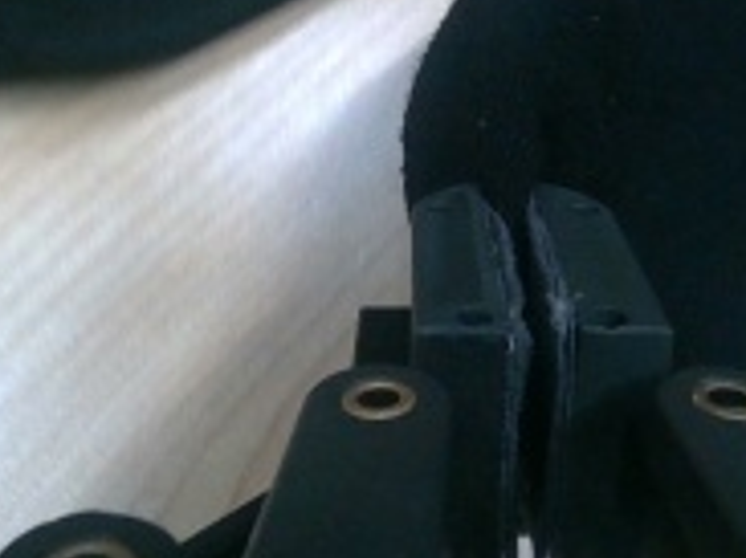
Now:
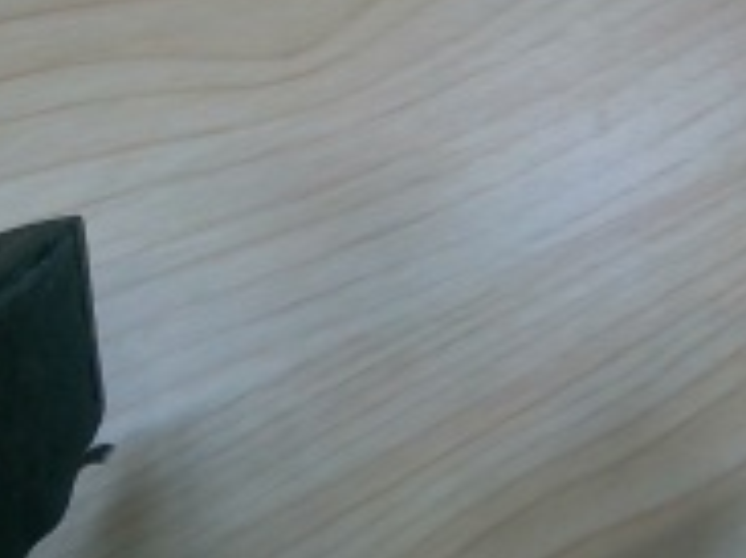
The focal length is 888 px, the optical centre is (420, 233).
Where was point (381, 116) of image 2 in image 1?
out of view
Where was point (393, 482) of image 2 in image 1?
out of view
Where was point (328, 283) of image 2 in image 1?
out of view
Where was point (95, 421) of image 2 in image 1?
on the gripper
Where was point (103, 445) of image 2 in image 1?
out of view
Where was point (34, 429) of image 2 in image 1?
on the gripper
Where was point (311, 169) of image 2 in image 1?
out of view
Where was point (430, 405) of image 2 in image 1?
out of view
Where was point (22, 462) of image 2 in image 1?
on the gripper
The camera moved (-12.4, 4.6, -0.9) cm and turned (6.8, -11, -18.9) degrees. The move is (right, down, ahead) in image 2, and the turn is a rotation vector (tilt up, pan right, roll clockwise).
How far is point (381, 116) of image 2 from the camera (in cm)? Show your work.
Match in image 1: out of view, so can't triangulate
Estimated depth ≈ 13.8 cm
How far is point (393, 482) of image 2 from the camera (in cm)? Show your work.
Match in image 1: out of view, so can't triangulate
Estimated depth ≈ 11.0 cm
